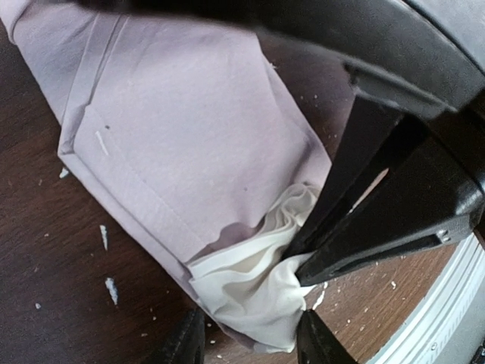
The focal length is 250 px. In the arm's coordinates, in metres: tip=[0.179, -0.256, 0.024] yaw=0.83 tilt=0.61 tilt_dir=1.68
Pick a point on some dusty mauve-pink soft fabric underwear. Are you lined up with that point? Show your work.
Dusty mauve-pink soft fabric underwear: pixel (189, 136)
Where the gripper would land if lowered straight down: (252, 319)
Gap right in the picture ≈ -0.021 m
Gap up in the picture ≈ 0.073 m
Picture right, in the arm's axes = (cos(yaw), sin(yaw)) = (cos(0.83), sin(0.83)) = (0.675, 0.738)
Picture up, in the arm's axes = (-sin(yaw), cos(yaw)) = (-0.738, 0.675)
Move = gap right · picture right + gap up · picture up = -0.021 · (0.675, 0.738) + 0.073 · (-0.738, 0.675) = (-0.068, 0.034) m
New position = tip + move = (0.179, -0.256) + (-0.068, 0.034) = (0.111, -0.222) m
Distance to move = √((-0.068)² + 0.034²) = 0.076 m
Lined up (within 0.02 m)? 0.076 ≥ 0.02, so no
